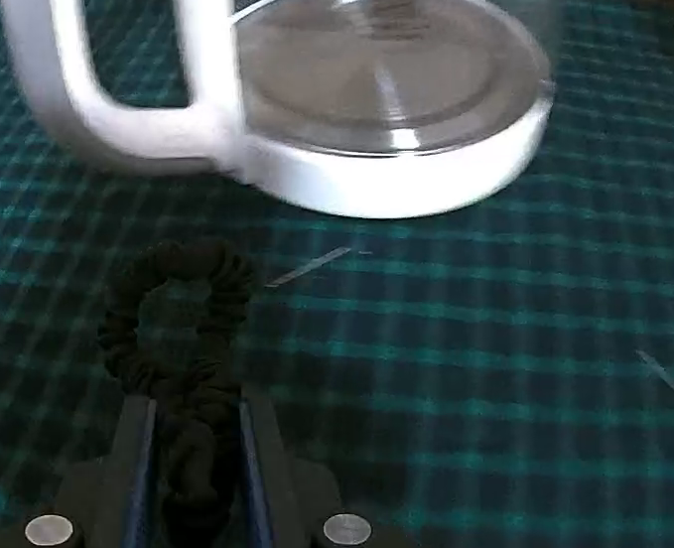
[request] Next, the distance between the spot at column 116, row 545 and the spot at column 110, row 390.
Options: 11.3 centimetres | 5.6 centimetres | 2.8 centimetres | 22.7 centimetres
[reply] 11.3 centimetres
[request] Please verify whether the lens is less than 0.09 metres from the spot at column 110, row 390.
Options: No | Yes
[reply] No
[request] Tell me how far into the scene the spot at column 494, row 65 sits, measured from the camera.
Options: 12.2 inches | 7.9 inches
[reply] 7.9 inches
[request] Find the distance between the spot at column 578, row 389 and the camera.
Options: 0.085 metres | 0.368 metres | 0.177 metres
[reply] 0.177 metres
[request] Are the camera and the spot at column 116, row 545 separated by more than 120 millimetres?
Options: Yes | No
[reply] No
